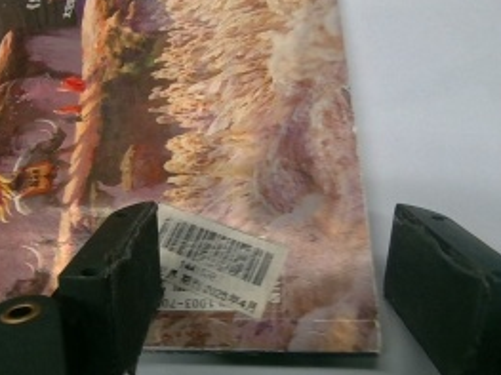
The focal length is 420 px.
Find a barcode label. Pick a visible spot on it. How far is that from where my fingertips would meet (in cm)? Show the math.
Where the fingertips would meet: at (272, 245), depth ~ 11.2 cm
Barcode label: at (221, 259), depth ~ 11.1 cm
Ahead = object depth - fingertip depth = 11.1 - 11.2 = -0.1 cm
Right of the fingertips ~ -1.3 cm
Down from the fingertips ~ 0.4 cm
Straight-line distance = sqrt(ahead**2 + right**2 + down**2) = sqrt((-0.1)**2 + (-1.3)**2 + 0.4**2) = 1.4 cm
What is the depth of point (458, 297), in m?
0.070
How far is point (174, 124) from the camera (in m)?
0.133
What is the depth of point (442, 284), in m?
0.073
